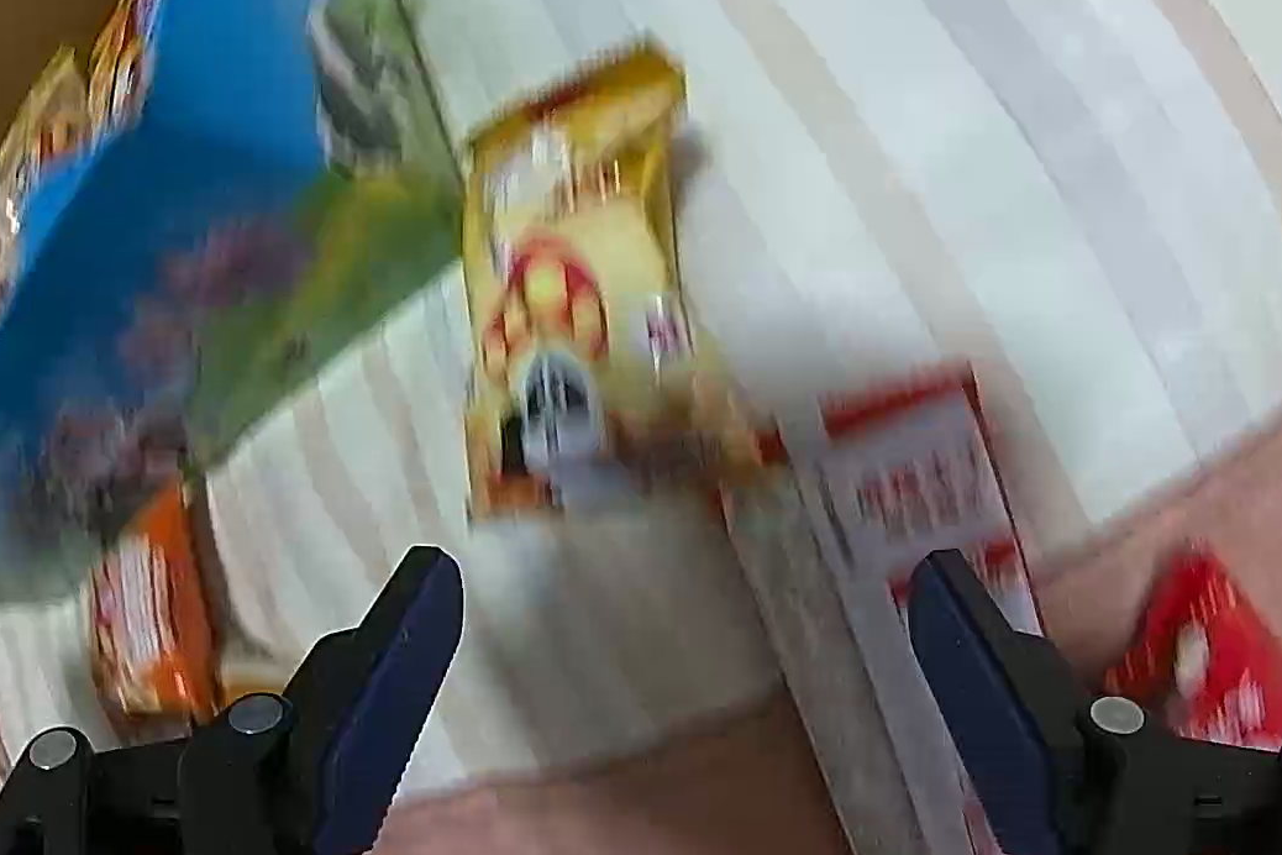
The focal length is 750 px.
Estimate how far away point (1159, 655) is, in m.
0.134
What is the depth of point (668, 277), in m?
0.159
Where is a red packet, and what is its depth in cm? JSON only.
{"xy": [1206, 661], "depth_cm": 12.7}
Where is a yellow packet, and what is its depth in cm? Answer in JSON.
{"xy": [595, 393], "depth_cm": 15.8}
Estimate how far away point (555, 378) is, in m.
0.161
